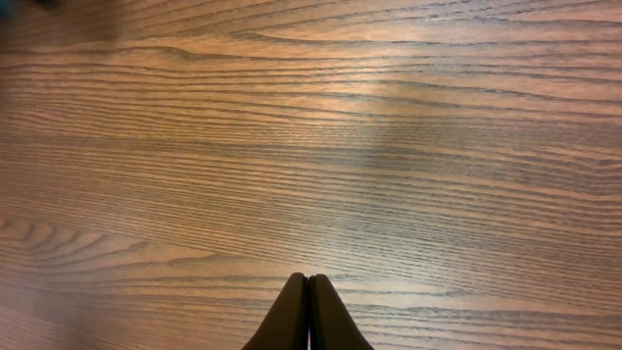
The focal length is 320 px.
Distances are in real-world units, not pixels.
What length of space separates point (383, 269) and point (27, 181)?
1.115ft

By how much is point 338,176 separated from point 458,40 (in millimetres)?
104

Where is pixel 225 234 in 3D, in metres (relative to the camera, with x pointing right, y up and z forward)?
(-0.067, -0.047, 0.250)

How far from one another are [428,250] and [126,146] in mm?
242

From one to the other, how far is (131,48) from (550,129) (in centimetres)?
27.6

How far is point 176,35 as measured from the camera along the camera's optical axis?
0.714 feet

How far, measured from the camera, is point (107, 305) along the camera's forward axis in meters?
0.316

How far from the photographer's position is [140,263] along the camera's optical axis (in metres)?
0.286

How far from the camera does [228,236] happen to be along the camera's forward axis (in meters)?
0.249

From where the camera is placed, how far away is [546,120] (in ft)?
0.555

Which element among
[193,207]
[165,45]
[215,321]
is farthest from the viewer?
[215,321]

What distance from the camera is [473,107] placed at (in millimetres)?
177

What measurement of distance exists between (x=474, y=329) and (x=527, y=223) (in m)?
0.082

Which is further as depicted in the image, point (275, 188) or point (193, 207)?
point (193, 207)

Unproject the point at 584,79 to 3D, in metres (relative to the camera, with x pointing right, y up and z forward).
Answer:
(0.138, 0.048, 0.160)

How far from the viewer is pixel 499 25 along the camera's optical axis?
16.4 centimetres

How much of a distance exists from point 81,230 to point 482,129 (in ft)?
1.135

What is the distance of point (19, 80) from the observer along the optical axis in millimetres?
271

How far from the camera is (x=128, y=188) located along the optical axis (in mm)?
267

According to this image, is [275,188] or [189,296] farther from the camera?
[189,296]

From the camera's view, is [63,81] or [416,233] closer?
[416,233]

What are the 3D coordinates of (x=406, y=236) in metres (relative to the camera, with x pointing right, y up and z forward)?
(0.062, -0.040, 0.208)

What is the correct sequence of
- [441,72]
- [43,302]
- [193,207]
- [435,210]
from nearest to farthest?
[441,72], [435,210], [193,207], [43,302]
